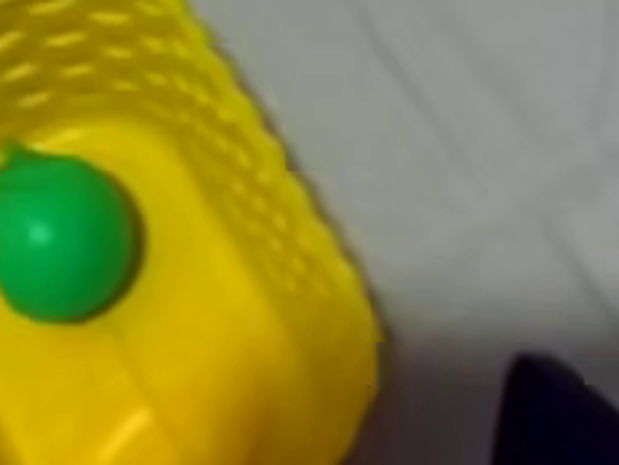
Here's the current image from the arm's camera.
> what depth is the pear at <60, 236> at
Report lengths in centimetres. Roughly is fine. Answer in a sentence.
In camera coordinates, the pear at <60, 236> has a depth of 39 cm.
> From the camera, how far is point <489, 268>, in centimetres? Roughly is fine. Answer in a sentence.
Looking through the camera, point <489, 268> is about 41 cm away.
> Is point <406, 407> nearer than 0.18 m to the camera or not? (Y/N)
N
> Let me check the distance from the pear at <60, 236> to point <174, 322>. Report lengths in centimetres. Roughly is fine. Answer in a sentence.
The direct distance between the pear at <60, 236> and point <174, 322> works out to 6 cm.
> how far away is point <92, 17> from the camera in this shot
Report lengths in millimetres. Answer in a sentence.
Point <92, 17> has a depth from the camera of 374 mm.
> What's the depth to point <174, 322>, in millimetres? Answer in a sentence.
From the lens, point <174, 322> is about 413 mm away.
